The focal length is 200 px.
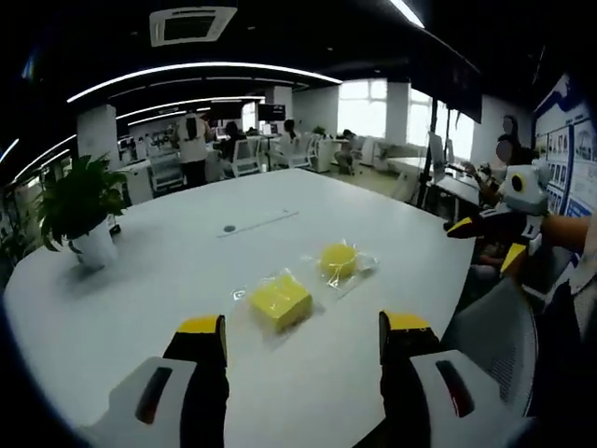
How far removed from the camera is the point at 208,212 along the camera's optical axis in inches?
27.51

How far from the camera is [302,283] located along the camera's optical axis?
0.40 metres

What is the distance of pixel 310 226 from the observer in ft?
2.01

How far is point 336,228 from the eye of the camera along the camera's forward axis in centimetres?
60.6

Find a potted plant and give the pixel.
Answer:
(79, 210)

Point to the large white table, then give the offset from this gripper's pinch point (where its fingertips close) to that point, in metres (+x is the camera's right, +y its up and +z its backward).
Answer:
[168, 271], offset (-0.327, -0.065, -0.272)

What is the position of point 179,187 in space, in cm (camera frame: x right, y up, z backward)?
(-192.1, 58.2, -263.3)

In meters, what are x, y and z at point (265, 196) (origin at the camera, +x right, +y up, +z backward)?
(-0.160, 0.121, -0.844)

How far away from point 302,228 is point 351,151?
435.5 cm

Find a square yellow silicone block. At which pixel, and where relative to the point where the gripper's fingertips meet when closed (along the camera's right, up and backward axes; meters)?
(280, 301), offset (-0.033, -0.074, -0.179)

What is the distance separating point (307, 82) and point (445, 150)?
589.0cm

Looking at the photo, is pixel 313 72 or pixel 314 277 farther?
pixel 313 72

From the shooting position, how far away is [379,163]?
4602 mm

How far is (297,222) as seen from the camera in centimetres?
63.6

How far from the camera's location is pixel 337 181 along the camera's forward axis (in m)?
1.08

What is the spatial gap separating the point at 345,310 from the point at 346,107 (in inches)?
241.04

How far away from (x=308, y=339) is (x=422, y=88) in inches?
36.71

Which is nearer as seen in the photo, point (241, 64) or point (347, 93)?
point (241, 64)

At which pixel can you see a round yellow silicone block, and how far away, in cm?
(340, 259), 41.1 cm

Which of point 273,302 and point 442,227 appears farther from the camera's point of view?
point 442,227

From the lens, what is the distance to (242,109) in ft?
10.04
